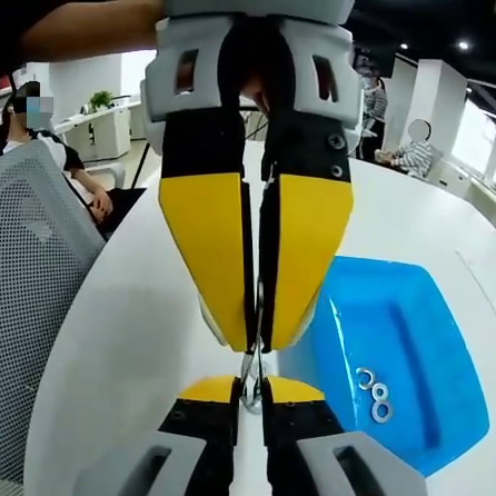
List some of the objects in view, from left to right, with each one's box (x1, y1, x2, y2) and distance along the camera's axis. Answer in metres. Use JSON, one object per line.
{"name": "green potted plant", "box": [89, 90, 113, 112], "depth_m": 2.114}
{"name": "blue plastic tray", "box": [279, 257, 489, 476], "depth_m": 0.201}

